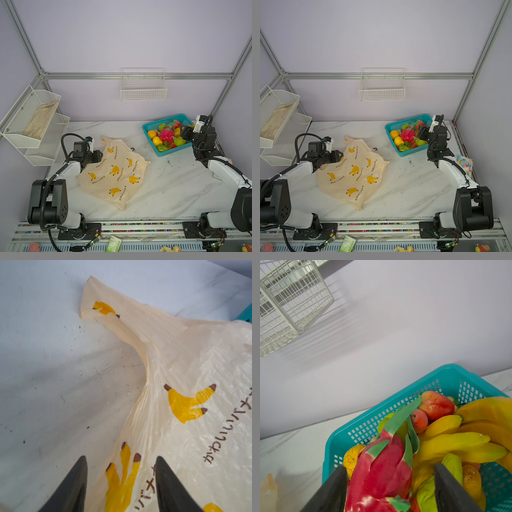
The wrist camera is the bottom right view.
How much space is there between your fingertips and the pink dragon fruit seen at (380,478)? About 4.5in.
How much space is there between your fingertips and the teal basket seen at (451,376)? About 11.7in.
